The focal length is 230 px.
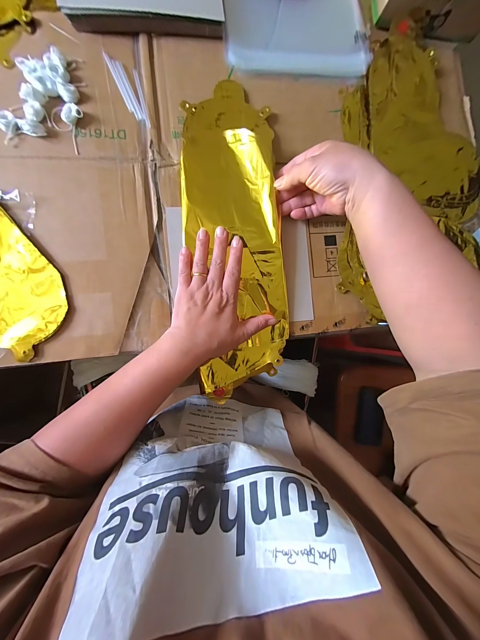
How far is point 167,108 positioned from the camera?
0.319 m

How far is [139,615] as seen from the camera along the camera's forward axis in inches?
5.10

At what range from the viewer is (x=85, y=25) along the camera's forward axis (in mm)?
309

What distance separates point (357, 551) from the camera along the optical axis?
0.154m

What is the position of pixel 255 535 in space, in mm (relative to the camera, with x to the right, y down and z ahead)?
(12, 167, 182)

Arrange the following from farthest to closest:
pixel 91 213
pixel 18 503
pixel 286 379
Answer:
pixel 286 379, pixel 91 213, pixel 18 503

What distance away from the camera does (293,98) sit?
348 mm

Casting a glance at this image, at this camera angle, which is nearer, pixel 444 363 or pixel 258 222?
pixel 444 363

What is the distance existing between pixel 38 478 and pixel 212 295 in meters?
0.235

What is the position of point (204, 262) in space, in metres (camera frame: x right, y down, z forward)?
(-0.045, -0.073, 0.297)

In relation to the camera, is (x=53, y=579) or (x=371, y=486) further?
(x=371, y=486)

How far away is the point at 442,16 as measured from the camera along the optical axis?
36.2cm

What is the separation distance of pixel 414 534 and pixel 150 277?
34.6 cm

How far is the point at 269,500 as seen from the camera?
0.194m

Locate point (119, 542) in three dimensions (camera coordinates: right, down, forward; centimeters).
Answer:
(-8.2, 15.1, 16.0)

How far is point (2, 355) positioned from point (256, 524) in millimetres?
325

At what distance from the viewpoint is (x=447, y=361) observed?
201mm

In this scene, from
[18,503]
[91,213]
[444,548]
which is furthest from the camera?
[91,213]

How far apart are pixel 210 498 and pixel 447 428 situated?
20.0 cm

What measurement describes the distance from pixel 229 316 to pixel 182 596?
23.0cm

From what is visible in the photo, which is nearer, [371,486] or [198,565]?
[198,565]

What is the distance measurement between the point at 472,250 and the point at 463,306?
0.292 metres

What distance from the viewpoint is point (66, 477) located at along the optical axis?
209 mm
